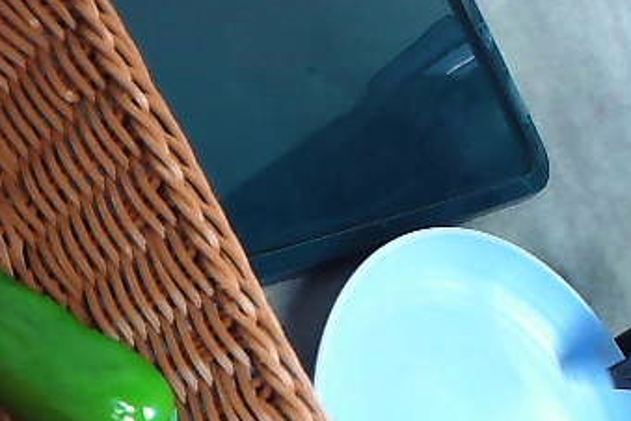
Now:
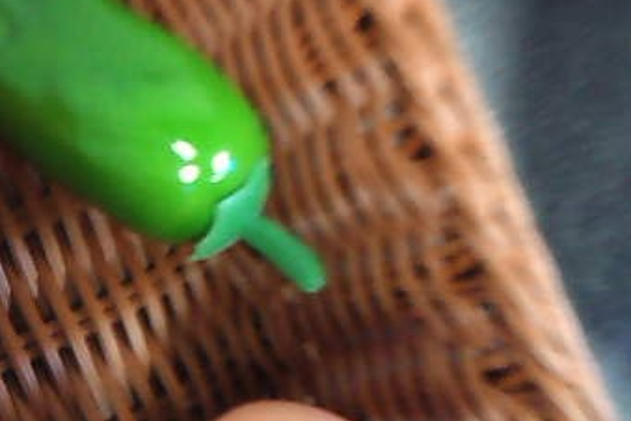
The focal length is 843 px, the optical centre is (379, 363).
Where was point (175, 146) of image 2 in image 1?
[122, 406]
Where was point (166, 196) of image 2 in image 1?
out of view
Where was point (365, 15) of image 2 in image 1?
[234, 323]
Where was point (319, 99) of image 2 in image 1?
[205, 370]
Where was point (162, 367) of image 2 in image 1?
out of view
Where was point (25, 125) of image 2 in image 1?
[28, 401]
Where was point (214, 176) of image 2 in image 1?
out of view
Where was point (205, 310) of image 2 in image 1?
out of view
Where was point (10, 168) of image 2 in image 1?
out of view
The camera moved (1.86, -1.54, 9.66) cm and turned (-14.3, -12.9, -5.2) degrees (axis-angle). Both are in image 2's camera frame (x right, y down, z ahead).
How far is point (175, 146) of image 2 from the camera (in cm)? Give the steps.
Same point in image 1: (122, 406)
Lens distortion: small
Corrected for the turn = (122, 406) rotated by (14.3, 12.9, 5.2) degrees = (323, 181)
Parallax in x = 323 - 175 = 148 px
Pixels from centre = 323 - 379 = -56 px
Depth = (focal length · move right - pixels from centre · move ahead) / parallax = (843 · 1.86 - (-56) · 9.66) / 148 = (1567.98 - (-540.96)) / 148 = 2108.94 / 148 = 14.2 cm
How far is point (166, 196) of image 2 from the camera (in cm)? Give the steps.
Same point in image 1: out of view, so can't triangulate
Estimated depth ≈ 13.9 cm
